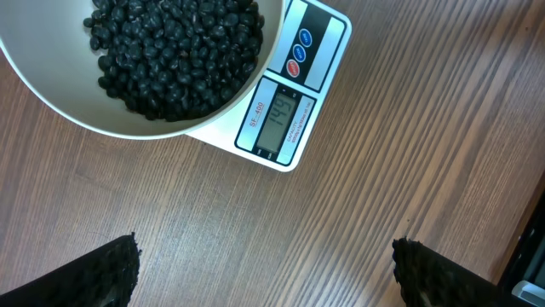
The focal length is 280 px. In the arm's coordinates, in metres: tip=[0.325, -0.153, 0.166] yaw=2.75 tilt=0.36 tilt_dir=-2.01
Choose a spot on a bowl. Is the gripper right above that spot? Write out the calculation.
Bowl: pixel (52, 56)
Where the gripper would land: (268, 172)
Gap right in the picture ≈ -0.145 m
Gap up in the picture ≈ 0.088 m
Picture right, in the arm's axes = (cos(yaw), sin(yaw)) = (cos(2.75), sin(2.75)) = (-0.924, 0.382)
Picture up, in the arm's axes = (-sin(yaw), cos(yaw)) = (-0.382, -0.924)
Move = gap right × picture right + gap up × picture up = -0.145 × (-0.924, 0.382) + 0.088 × (-0.382, -0.924) = (0.100, -0.137) m
Goal = tip + move = (0.325, -0.153) + (0.100, -0.137) = (0.425, -0.290) m
Distance to move = √(0.100² + (-0.137)²) = 0.170 m
Lined up (within 0.02 m)? 0.170 ≥ 0.02, so no
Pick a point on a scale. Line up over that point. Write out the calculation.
Scale: pixel (264, 130)
Where the gripper would land: (268, 172)
Gap right in the picture ≈ -0.004 m
Gap up in the picture ≈ 0.041 m
Picture right, in the arm's axes = (cos(yaw), sin(yaw)) = (cos(2.75), sin(2.75)) = (-0.924, 0.382)
Picture up, in the arm's axes = (-sin(yaw), cos(yaw)) = (-0.382, -0.924)
Move = gap right × picture right + gap up × picture up = -0.004 × (-0.924, 0.382) + 0.041 × (-0.382, -0.924) = (-0.012, -0.039) m
Goal = tip + move = (0.325, -0.153) + (-0.012, -0.039) = (0.313, -0.192) m
Distance to move = √((-0.012)² + (-0.039)²) = 0.041 m
Lined up before the move (within 0.02 m)? 0.041 ≥ 0.02, so no
